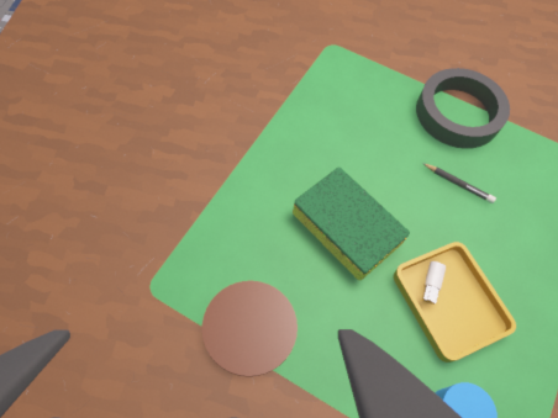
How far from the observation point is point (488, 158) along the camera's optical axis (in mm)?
546

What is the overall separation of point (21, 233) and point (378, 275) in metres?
0.366

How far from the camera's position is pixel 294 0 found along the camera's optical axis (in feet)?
2.146

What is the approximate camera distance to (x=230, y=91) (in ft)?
1.875

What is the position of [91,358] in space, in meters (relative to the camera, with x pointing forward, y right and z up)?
(0.417, -0.170, -0.136)

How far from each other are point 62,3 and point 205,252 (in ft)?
1.378

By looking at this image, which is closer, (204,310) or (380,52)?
(204,310)

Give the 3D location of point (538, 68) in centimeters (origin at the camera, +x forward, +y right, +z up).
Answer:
(61.9, 34.0, 18.4)

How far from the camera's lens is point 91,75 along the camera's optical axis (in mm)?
571

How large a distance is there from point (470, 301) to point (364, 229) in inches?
4.94

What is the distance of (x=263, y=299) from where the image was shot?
1.469 ft

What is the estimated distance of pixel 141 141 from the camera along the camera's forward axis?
0.530 meters

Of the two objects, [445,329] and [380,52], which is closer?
[445,329]

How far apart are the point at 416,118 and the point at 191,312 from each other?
0.349 m

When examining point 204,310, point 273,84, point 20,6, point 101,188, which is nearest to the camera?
point 204,310

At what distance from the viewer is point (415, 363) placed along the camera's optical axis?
43.2cm

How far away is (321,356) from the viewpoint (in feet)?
1.410
